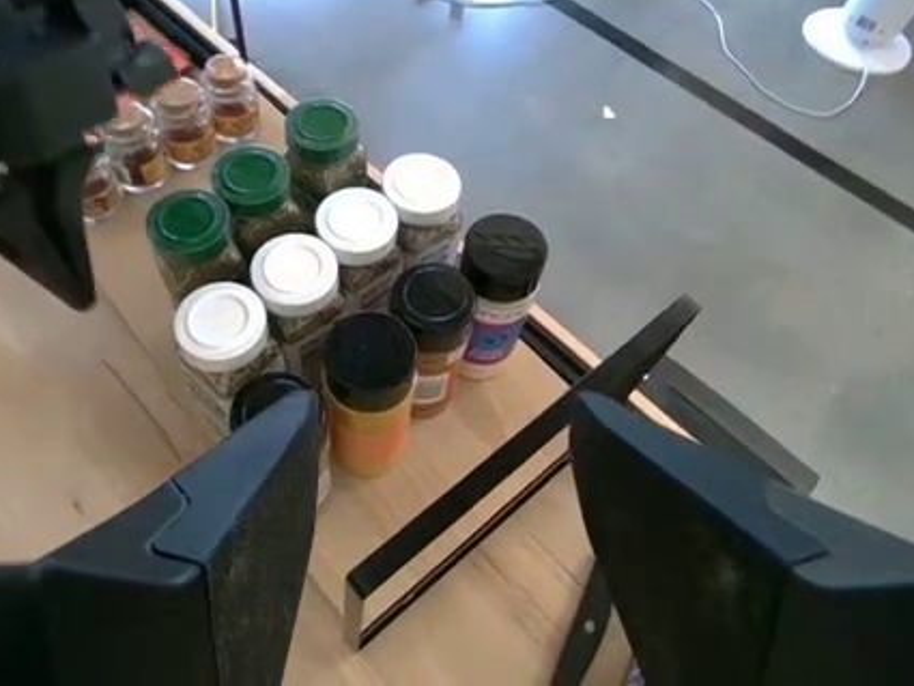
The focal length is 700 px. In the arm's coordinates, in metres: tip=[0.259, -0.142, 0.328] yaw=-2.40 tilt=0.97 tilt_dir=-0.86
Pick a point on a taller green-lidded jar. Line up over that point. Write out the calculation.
Taller green-lidded jar: pixel (190, 216)
Spot straight below the gripper: (377, 682)
Offset right in the image ≈ -0.108 m
Offset up in the image ≈ 0.206 m
Image right, in the arm's axes = (cos(yaw), sin(yaw)) = (cos(-2.40), sin(-2.40)) = (-0.737, -0.675)
Image up, in the arm's axes = (-sin(yaw), cos(yaw)) = (0.675, -0.737)
Move = offset right × image right + offset up × image up = -0.108 × (-0.737, -0.675) + 0.206 × (0.675, -0.737) = (0.219, -0.079) m
New position = tip + move = (0.259, -0.142) + (0.219, -0.079) = (0.478, -0.221) m
Length of the move = √(0.219² + (-0.079)²) = 0.233 m
Lined up to begin with (within 0.02 m)? 0.233 ≥ 0.02, so no
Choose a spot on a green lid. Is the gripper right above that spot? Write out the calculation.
Green lid: pixel (319, 125)
Spot straight below the gripper: (377, 682)
Offset right in the image ≈ -0.042 m
Offset up in the image ≈ 0.274 m
Image right, in the arm's axes = (cos(yaw), sin(yaw)) = (cos(-2.40), sin(-2.40)) = (-0.737, -0.675)
Image up, in the arm's axes = (-sin(yaw), cos(yaw)) = (0.675, -0.737)
Move = offset right × image right + offset up × image up = -0.042 × (-0.737, -0.675) + 0.274 × (0.675, -0.737) = (0.216, -0.174) m
New position = tip + move = (0.259, -0.142) + (0.216, -0.174) = (0.475, -0.316) m
Length of the move = √(0.216² + (-0.174)²) = 0.277 m
Lined up (within 0.02 m)? 0.277 ≥ 0.02, so no
